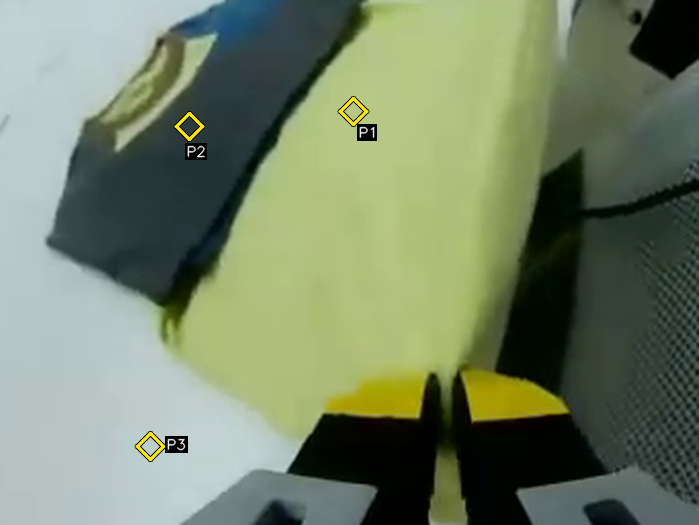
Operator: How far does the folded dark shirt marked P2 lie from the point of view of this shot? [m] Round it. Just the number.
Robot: 0.33
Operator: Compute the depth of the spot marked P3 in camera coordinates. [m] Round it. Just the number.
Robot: 0.24
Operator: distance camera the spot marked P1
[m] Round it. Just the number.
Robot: 0.29
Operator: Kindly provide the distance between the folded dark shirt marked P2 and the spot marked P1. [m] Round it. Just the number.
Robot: 0.14
